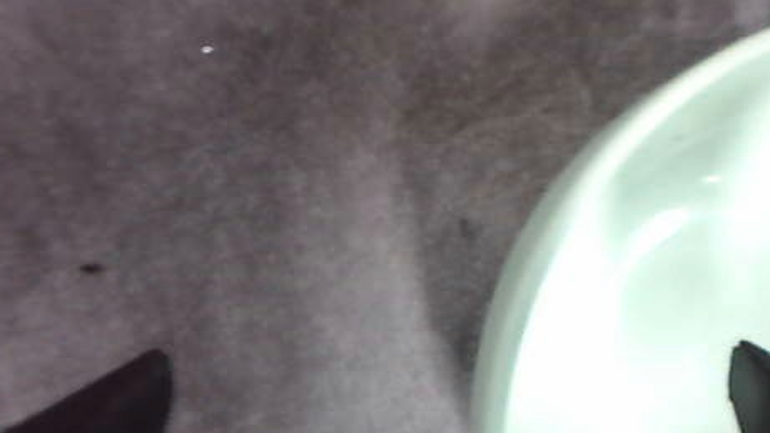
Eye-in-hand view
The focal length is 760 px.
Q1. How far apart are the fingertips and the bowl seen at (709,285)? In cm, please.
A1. 7.7 centimetres

